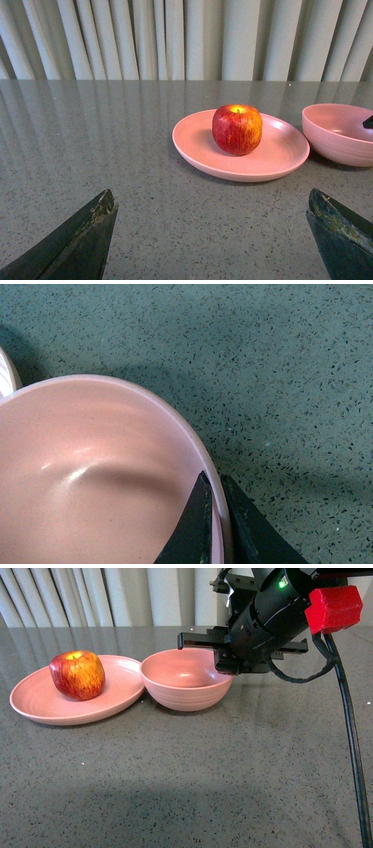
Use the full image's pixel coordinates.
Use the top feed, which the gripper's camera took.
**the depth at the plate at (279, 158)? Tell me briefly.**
The camera is separated from the plate at (279, 158) by 323 millimetres.

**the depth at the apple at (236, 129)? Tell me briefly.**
The camera is separated from the apple at (236, 129) by 295 millimetres.

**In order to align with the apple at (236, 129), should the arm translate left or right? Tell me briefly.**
With the gripper as reference, the apple at (236, 129) sits to the right.

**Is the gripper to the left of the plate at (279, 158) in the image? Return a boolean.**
true

